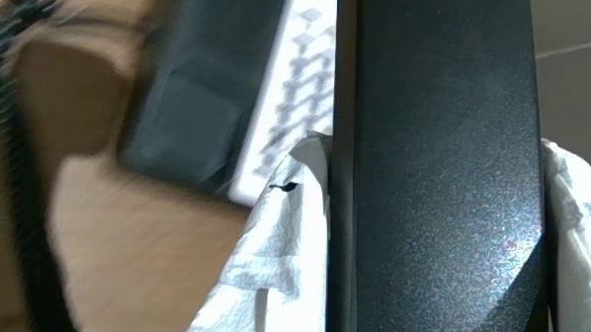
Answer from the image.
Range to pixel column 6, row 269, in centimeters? Pixel column 6, row 269 appears at a camera distance of 34.6 centimeters.
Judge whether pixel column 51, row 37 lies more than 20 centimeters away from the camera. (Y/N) Y
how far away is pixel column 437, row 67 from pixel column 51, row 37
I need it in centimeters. From pixel column 51, row 37 to pixel column 437, row 67 it is 31.7 centimeters.
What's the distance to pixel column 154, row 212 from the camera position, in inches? The distance between the lens and pixel column 154, row 212 is 16.1 inches.
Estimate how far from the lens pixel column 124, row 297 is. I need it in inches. The depth of pixel column 124, row 297 is 15.5 inches.
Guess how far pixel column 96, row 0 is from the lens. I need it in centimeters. In this image, the depth of pixel column 96, row 0 is roughly 39.3 centimeters.
